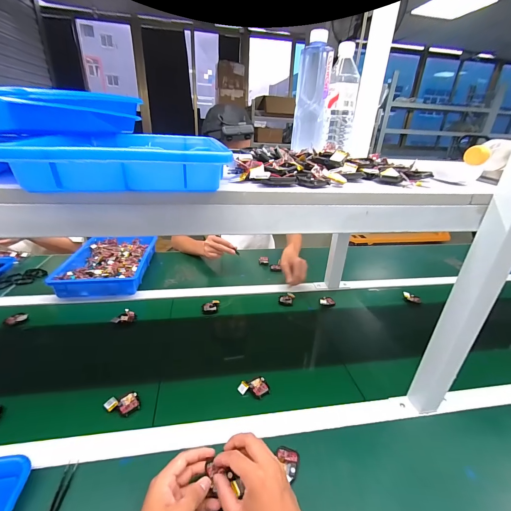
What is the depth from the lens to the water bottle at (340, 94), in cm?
58.6
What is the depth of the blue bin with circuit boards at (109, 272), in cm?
95.9
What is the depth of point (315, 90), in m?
0.53
